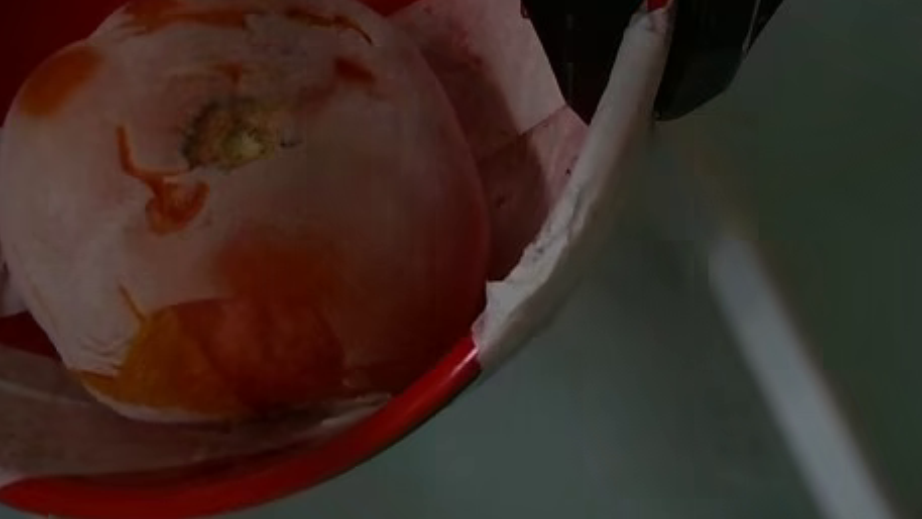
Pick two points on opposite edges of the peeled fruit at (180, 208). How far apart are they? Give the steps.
True size ≈ 6.3 cm
Opposite edges: (2, 242), (470, 155)
Size in the image = √((470 − 2)² + (242 − 155)²) = 476 px
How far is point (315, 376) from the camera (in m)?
0.100
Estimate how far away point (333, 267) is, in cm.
10.0
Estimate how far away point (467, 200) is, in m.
0.117
